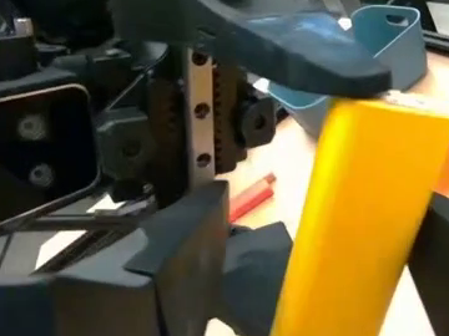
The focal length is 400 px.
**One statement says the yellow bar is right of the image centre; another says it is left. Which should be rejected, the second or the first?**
the second

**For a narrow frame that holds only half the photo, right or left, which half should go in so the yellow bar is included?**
right

